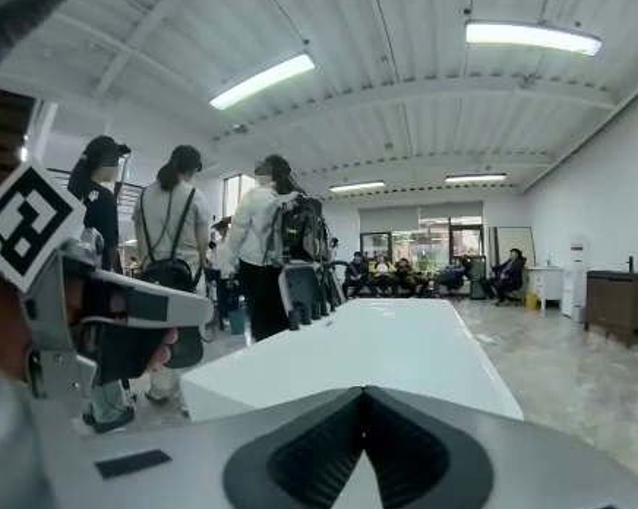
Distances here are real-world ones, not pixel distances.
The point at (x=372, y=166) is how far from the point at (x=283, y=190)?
approx. 3.59 m
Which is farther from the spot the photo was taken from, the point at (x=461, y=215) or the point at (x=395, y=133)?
the point at (x=461, y=215)
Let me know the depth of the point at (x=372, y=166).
approx. 4.39 m
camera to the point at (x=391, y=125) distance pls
approx. 3.08 m
